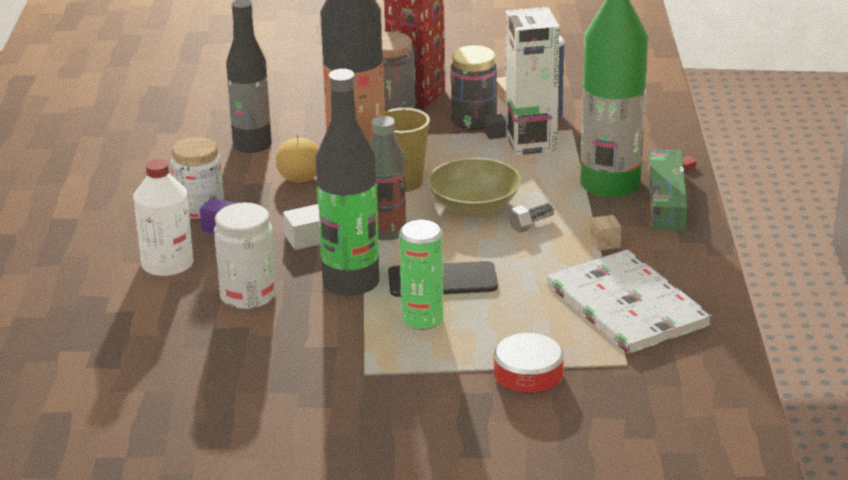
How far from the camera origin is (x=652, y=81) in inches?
111.59

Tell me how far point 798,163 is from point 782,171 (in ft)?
0.20

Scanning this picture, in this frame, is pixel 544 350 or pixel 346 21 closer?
pixel 544 350

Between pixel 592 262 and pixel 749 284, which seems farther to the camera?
pixel 749 284

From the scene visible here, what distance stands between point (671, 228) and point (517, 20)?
38.5 cm

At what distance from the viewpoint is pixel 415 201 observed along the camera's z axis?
8.215ft

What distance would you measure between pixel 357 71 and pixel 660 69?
603mm

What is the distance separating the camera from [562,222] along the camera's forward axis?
2.44 m

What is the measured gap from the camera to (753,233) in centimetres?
410.4

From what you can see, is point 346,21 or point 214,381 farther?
point 346,21

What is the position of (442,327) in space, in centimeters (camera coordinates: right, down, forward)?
(2.3, 11.1, 222.3)

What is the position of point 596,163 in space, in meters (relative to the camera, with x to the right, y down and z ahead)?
(0.245, -0.109, 2.485)

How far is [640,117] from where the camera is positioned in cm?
245.9

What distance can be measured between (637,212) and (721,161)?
199.8 cm

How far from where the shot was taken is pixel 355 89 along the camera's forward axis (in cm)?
252.8

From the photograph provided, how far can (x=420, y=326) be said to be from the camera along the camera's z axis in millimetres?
2212

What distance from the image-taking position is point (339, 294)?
229.4 cm
